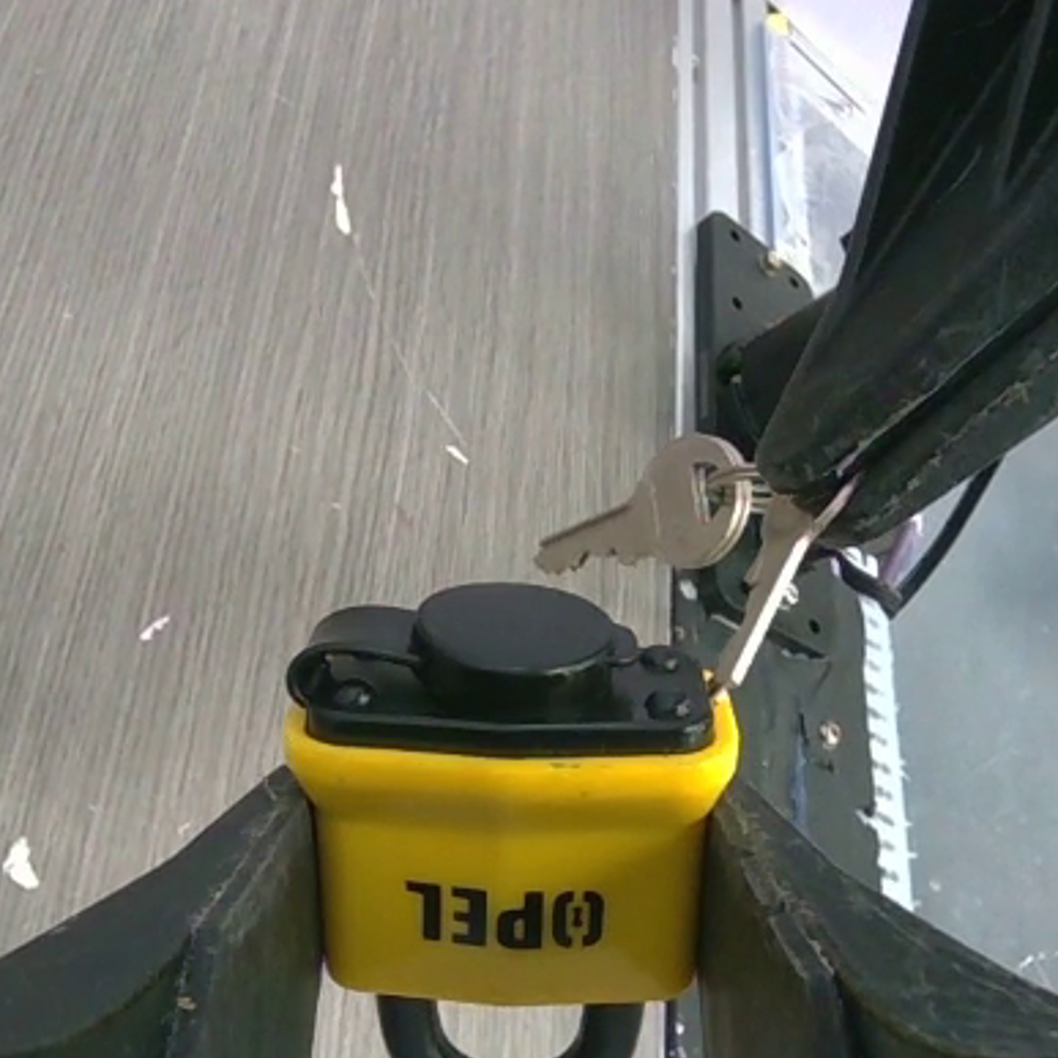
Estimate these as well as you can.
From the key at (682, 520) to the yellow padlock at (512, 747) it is 5.2 centimetres.
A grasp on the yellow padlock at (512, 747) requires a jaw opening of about 4.4 centimetres.
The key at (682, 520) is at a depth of 16.1 centimetres.
